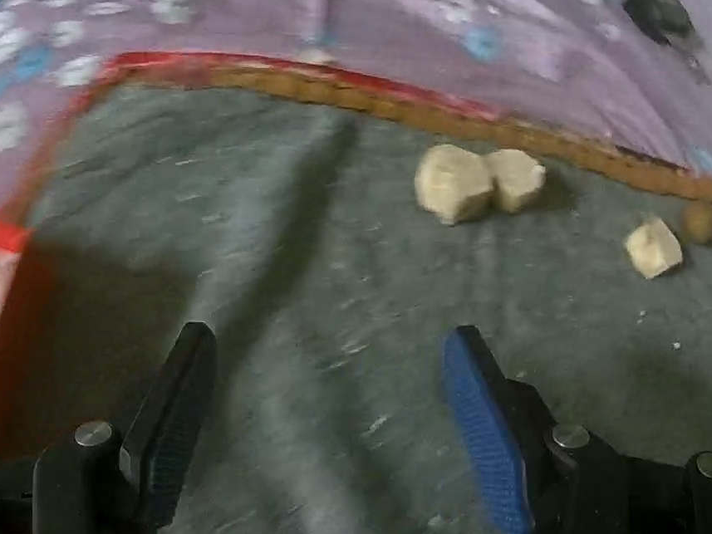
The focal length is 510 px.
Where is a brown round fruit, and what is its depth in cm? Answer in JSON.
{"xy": [701, 222], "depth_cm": 20.8}
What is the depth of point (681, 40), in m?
0.318
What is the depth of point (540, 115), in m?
0.240
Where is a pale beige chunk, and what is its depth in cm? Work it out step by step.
Position in the image: (452, 184)
Opposite edges: (416, 172), (489, 199)
Apparent span = sqrt((489 - 416)**2 + (199 - 172)**2) = 78 px
True span ~ 3.1 cm
Distance from the camera = focal length * true span / apparent span = 510 * 3.1 / 78 = 20.3 cm
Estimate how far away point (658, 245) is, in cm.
19.9
